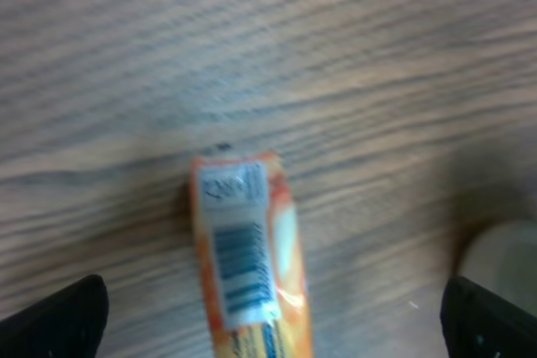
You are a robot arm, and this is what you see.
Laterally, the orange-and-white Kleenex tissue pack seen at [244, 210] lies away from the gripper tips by 0.2 inches left.
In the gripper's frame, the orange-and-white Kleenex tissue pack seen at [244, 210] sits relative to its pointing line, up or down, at 1.1 inches up.
